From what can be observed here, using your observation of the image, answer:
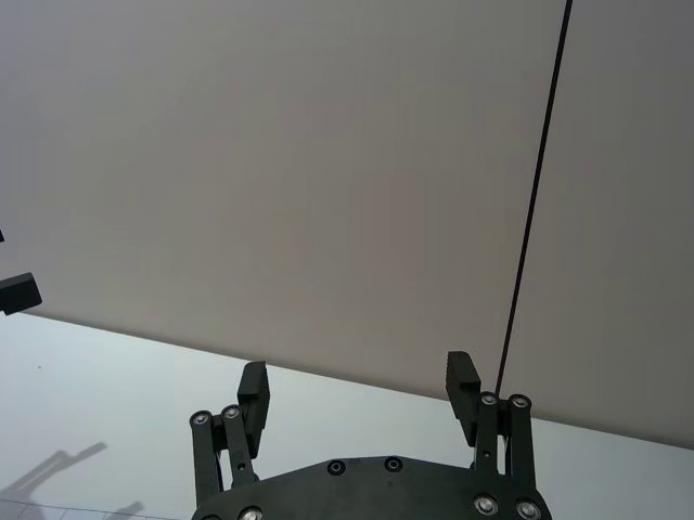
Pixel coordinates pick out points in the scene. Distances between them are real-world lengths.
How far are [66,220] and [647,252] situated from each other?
673mm

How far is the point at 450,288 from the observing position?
1.485 feet

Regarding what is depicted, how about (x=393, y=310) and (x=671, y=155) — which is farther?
(x=393, y=310)

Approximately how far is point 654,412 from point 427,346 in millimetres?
235

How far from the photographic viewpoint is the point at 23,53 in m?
0.489

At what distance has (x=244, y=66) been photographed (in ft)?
1.468

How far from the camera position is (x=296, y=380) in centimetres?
46.4

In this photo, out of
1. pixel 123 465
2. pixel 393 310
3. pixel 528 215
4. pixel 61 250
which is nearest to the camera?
pixel 123 465

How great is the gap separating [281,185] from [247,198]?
45 millimetres

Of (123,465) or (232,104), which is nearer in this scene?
(123,465)

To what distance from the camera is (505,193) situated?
0.413 meters

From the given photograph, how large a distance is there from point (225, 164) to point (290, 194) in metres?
0.085

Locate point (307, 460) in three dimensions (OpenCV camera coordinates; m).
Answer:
(-0.037, 0.180, 0.380)

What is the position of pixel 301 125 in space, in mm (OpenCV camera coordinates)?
(-50, -142, 449)

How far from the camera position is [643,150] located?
14.69 inches

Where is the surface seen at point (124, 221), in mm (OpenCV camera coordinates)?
(-288, -49, 542)

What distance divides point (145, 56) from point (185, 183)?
5.58 inches

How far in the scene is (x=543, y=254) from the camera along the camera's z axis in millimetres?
419

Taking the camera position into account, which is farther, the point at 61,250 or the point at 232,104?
the point at 61,250

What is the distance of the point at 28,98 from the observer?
1.667 feet

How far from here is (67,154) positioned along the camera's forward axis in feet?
1.716

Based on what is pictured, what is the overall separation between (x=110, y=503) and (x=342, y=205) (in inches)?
13.27

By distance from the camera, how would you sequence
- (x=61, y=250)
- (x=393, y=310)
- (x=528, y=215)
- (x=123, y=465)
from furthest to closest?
1. (x=61, y=250)
2. (x=393, y=310)
3. (x=528, y=215)
4. (x=123, y=465)
